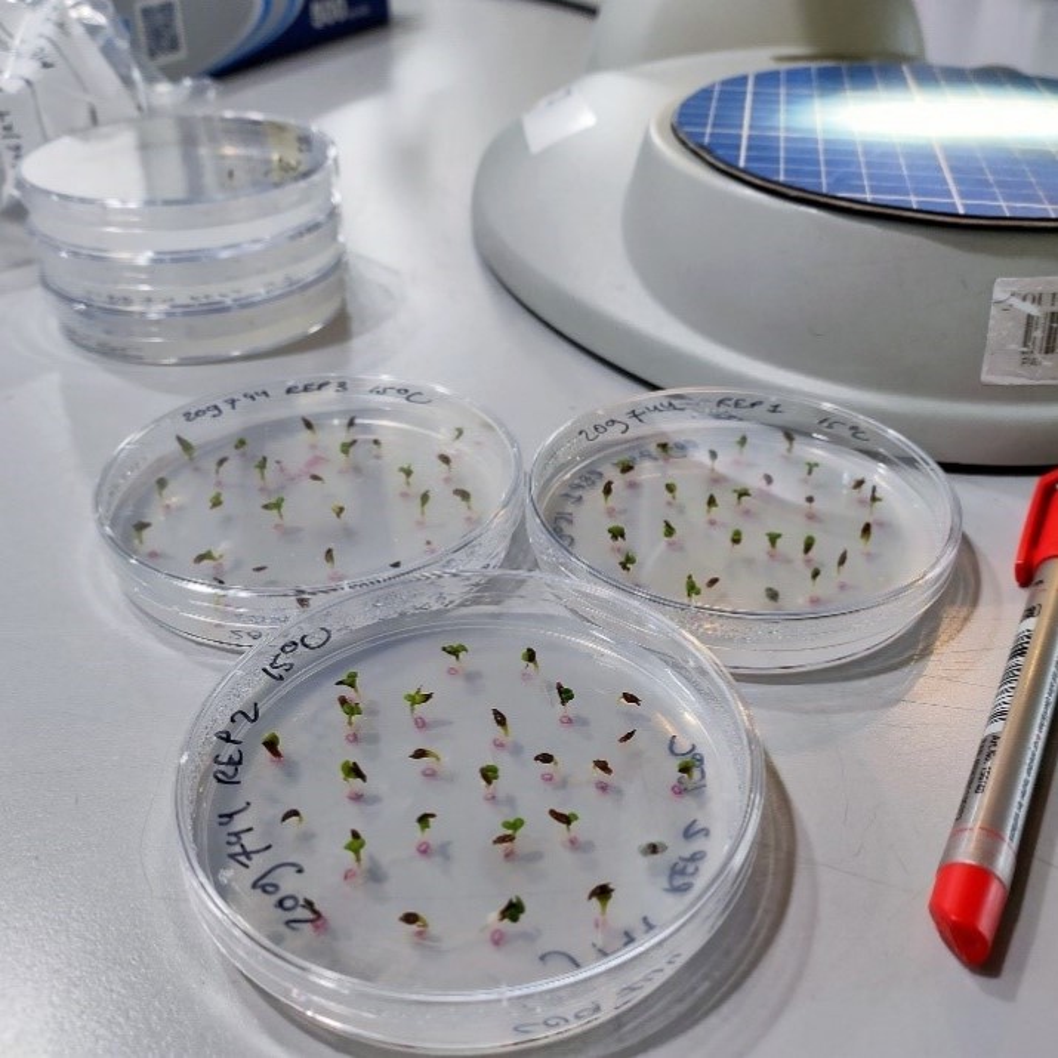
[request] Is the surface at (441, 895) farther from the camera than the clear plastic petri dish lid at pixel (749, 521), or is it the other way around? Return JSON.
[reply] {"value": "clear plastic petri dish lid at pixel (749, 521)"}
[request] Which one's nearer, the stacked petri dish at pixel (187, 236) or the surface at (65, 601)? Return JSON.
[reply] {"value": "surface at (65, 601)"}
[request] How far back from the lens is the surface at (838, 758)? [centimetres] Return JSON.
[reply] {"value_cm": 38.8}
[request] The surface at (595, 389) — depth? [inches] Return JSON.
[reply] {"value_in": 19.2}
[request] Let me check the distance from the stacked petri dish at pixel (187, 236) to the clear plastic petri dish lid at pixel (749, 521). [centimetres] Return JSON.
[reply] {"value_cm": 17.1}
